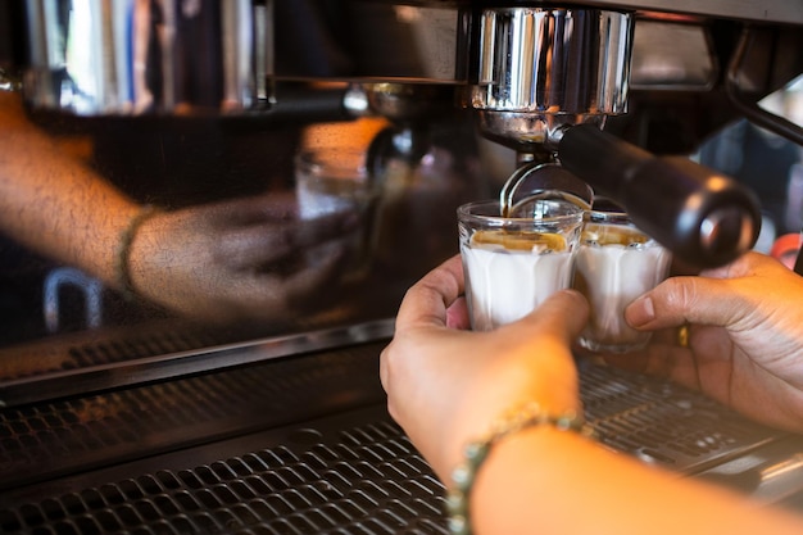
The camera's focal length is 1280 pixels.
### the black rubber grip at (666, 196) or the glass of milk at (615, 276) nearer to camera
The black rubber grip, by the look of it.

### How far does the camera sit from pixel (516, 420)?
Close to 553 millimeters.

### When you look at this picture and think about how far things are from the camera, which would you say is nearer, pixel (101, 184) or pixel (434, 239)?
Pixel (101, 184) is nearer the lens.

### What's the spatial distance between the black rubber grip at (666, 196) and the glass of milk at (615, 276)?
194 millimeters or so.

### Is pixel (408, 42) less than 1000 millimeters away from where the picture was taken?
Yes

